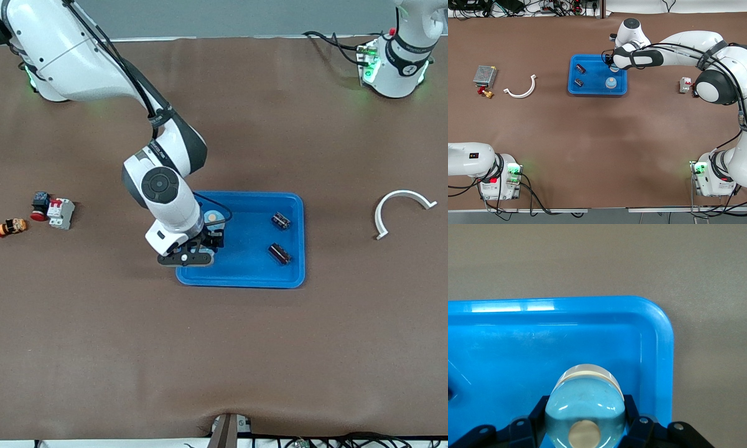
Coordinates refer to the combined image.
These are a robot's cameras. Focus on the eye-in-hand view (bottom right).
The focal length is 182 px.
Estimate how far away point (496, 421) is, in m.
0.210
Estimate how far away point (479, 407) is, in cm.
21.2
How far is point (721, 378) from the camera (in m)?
0.173
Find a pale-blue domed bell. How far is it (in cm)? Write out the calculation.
Position in the image: (586, 406)
Edge pixels: (546, 405), (624, 405)
Span in pixels = 624 − 546 = 78 px
Real span ≈ 5.3 cm
Distance = focal length × real span / span in pixels = 182 × 5.3 / 78 = 12.4 cm
